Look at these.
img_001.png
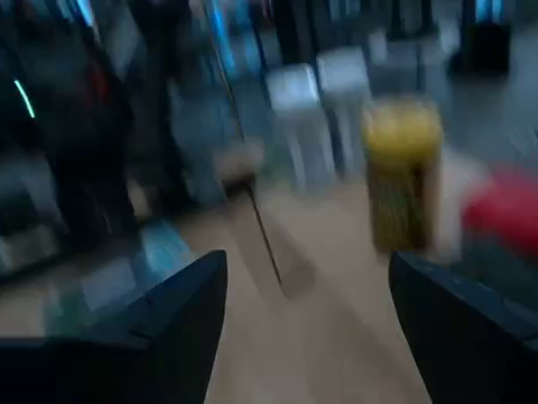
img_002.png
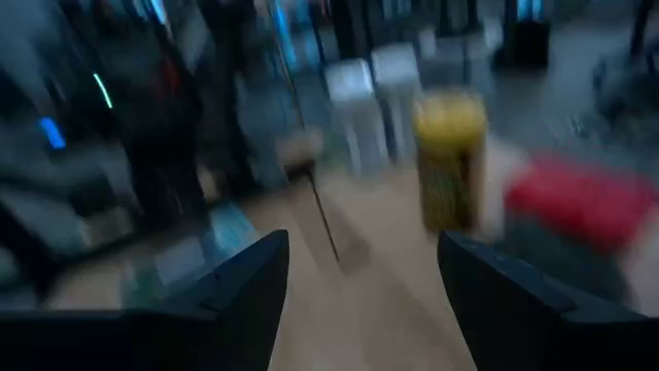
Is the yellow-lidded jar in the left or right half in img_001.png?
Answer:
right
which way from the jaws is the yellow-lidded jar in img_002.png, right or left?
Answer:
right
